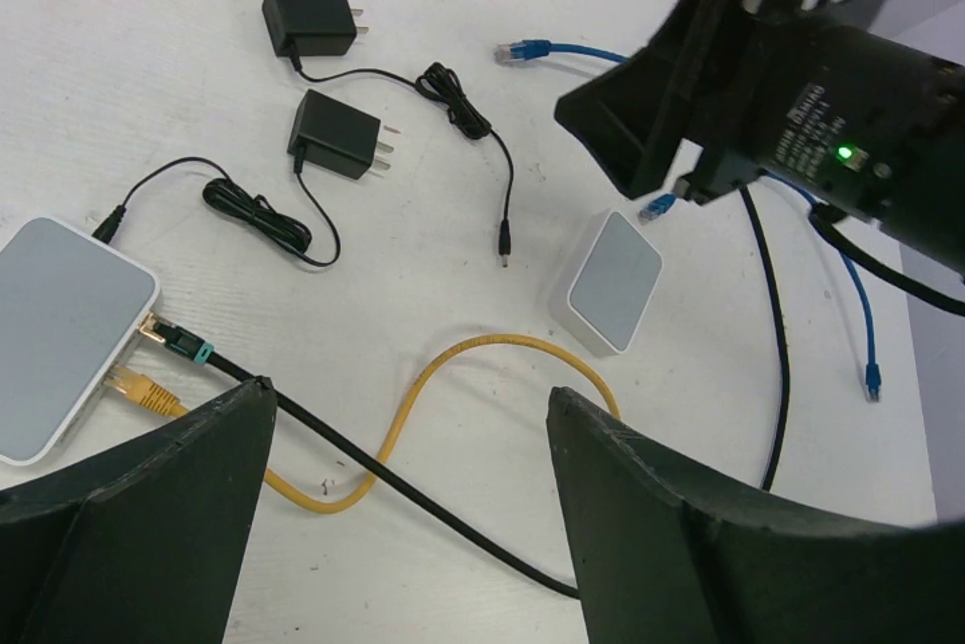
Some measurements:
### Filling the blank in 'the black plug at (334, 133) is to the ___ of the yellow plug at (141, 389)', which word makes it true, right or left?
right

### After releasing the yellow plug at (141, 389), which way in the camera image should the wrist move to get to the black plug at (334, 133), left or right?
right

